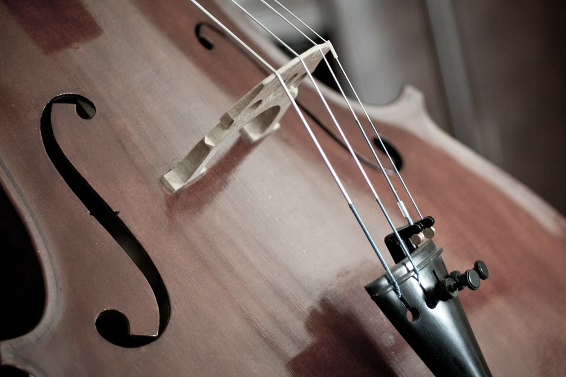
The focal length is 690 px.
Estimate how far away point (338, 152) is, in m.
0.414
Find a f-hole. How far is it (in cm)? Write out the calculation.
Position in the image: (111, 224)
Edges: (54, 99), (149, 342)
Span in the image = sqrt((149 - 54)**2 + (342 - 99)**2) = 261 px
Real span ~ 12.5 cm
Distance from the camera = focal length * real span / span in the image = 690 * 12.5 / 261 = 33.0 cm
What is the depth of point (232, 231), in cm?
34.3
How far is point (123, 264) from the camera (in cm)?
32.1
